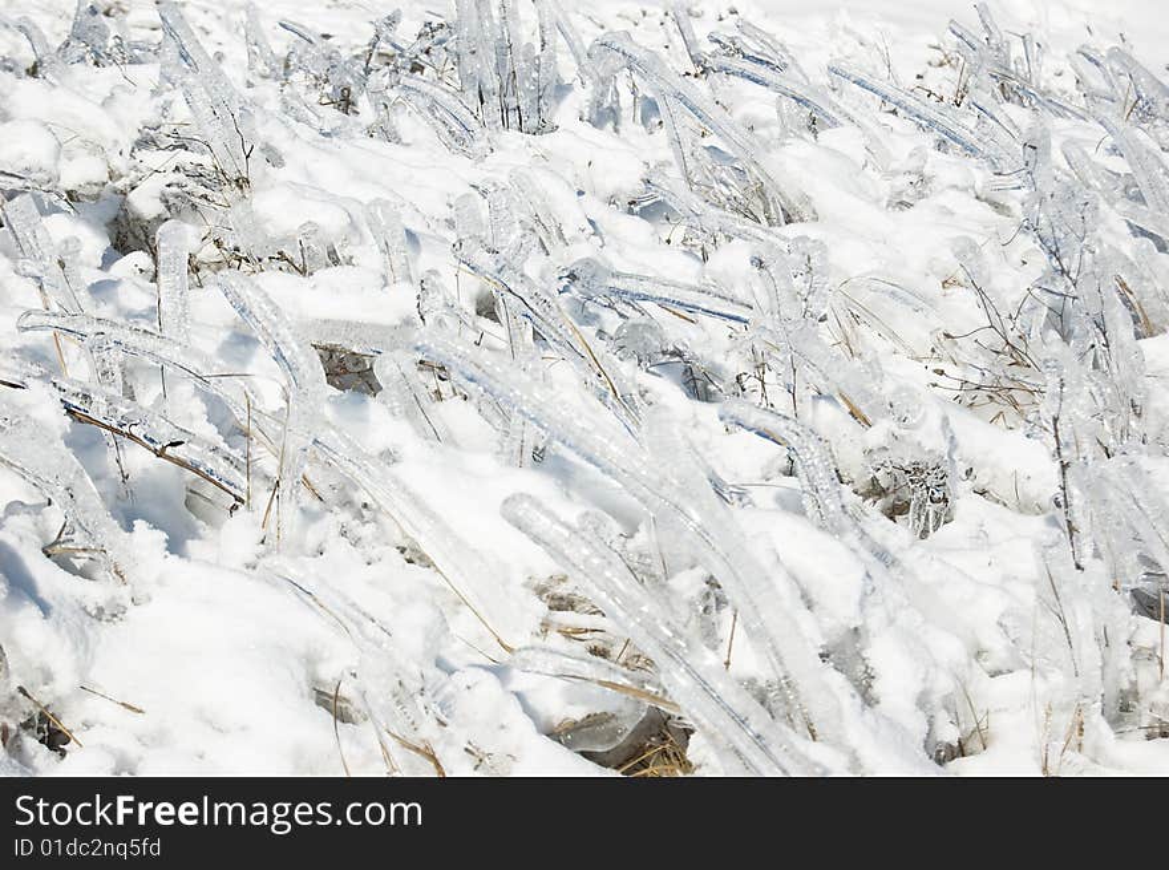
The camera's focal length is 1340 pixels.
Q: Could you estimate how far the curved ice rod at <671, 651> is from the camera?
A: 60.1 cm
Q: Could you estimate how far the ice-encased twig at <671, 506> is from the camera?
A: 64.1 cm
Q: Width across the curved ice rod at <671, 651>, please.
A: 2.0 cm
